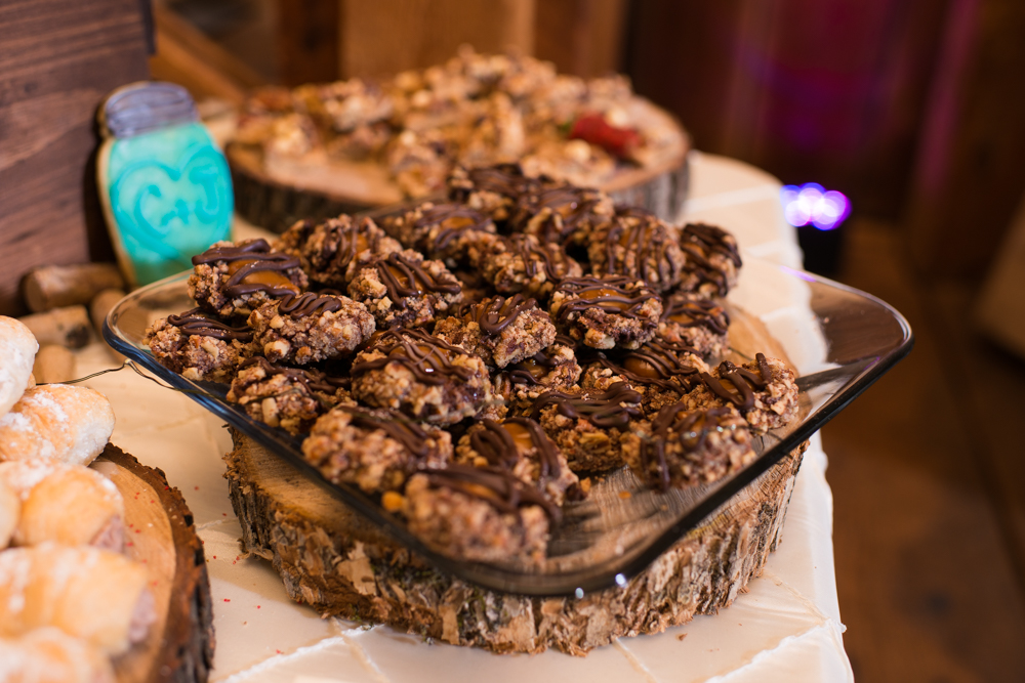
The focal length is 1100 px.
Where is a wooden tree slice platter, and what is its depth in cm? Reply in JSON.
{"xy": [479, 614], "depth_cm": 36.9}
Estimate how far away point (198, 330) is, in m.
0.40
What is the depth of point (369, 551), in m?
0.37
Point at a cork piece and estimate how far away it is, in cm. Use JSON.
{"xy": [69, 285], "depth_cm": 51.1}
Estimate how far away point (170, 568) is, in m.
0.35
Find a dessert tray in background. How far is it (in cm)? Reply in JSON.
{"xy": [451, 131], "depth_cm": 67.2}
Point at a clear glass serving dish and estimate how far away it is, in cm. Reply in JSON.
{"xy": [608, 517], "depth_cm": 36.4}
